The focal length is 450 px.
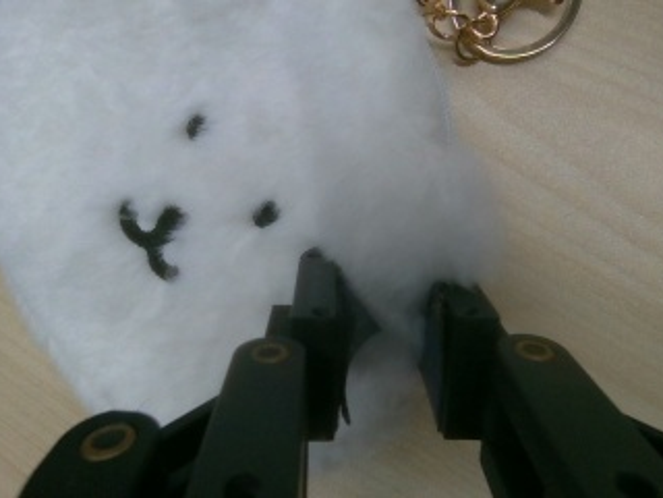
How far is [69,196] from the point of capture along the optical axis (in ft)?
0.334

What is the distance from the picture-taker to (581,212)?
4.29 inches

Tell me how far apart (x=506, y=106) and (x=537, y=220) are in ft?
0.096

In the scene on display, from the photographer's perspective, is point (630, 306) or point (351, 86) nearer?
point (351, 86)

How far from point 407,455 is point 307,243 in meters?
0.072

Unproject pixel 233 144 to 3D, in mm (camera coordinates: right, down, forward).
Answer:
(-21, -22, 95)

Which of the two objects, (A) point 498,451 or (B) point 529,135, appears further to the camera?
(B) point 529,135

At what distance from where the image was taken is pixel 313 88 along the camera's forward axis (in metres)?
0.090

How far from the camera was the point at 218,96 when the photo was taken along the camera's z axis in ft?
0.310

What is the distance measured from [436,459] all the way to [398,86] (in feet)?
0.319

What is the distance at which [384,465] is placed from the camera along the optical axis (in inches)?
4.98

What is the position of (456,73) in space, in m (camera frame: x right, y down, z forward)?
(0.031, -0.044, 0.112)

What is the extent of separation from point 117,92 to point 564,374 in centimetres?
10.2

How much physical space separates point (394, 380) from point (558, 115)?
74 millimetres

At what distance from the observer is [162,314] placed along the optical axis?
4.04 inches

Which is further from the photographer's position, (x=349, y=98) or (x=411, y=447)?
(x=411, y=447)

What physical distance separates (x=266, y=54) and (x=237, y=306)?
0.173ft

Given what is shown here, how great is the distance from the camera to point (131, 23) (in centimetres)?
9.7

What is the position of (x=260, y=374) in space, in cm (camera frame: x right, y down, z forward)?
(-1.0, 1.8, 6.3)

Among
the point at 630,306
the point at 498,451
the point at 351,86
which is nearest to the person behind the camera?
the point at 498,451

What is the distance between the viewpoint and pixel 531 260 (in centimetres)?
11.3

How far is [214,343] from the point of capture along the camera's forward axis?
0.099 m

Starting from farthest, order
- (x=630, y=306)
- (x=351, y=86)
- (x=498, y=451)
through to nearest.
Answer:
(x=630, y=306) > (x=351, y=86) > (x=498, y=451)
